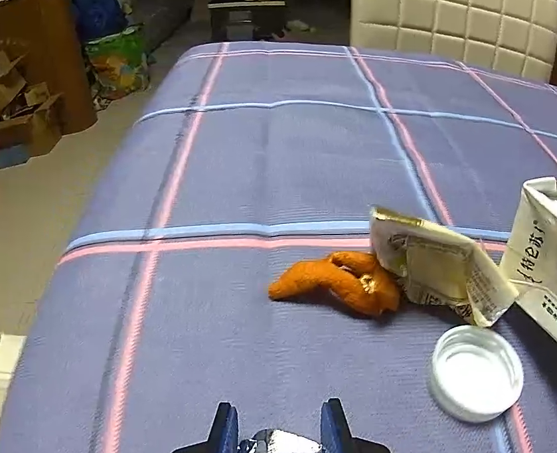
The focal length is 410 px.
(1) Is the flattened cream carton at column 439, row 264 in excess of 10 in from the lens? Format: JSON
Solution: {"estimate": false}
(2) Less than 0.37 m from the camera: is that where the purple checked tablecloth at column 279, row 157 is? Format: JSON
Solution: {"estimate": true}
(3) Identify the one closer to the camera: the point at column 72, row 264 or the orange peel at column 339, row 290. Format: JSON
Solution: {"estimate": "orange peel at column 339, row 290"}
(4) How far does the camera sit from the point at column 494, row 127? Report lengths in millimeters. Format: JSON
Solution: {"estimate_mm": 337}
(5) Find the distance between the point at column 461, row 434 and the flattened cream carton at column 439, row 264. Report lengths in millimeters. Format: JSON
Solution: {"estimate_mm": 69}
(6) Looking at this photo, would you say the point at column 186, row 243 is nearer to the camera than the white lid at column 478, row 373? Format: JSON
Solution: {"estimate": false}
